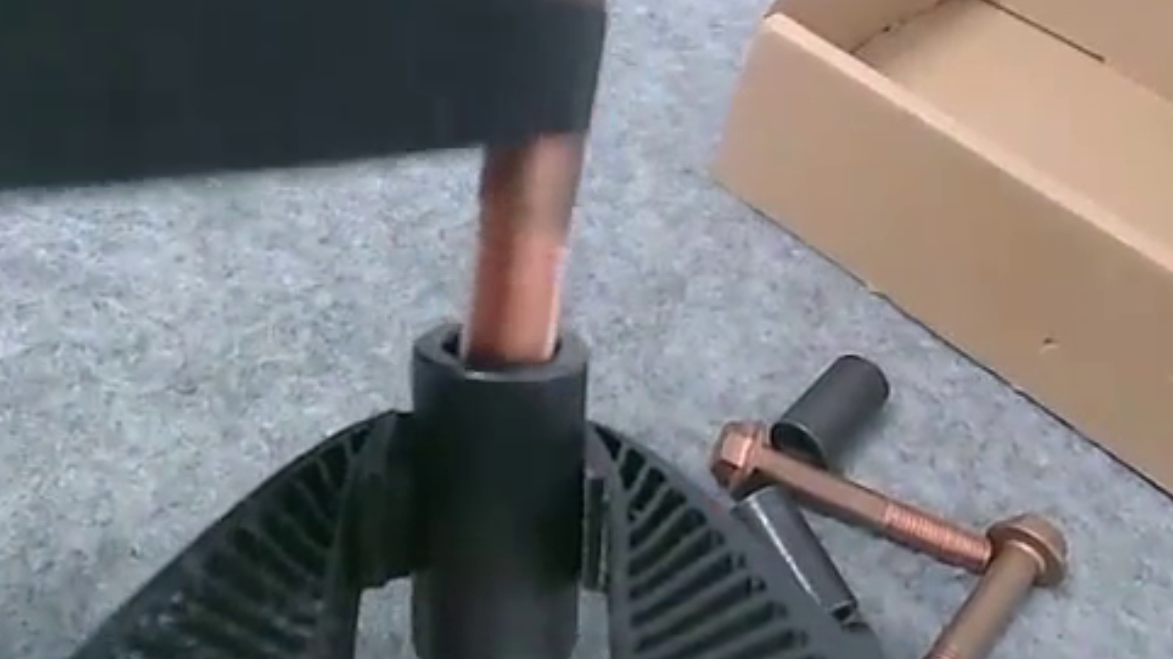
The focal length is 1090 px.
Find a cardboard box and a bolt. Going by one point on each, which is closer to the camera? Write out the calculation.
Cardboard box: pixel (1028, 105), depth ≈ 42.3 cm
Bolt: pixel (741, 458), depth ≈ 28.5 cm
Compare the depths: 28.5 < 42.3
Closer: bolt
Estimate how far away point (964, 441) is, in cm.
31.7
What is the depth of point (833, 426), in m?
0.294
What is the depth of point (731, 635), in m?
0.091
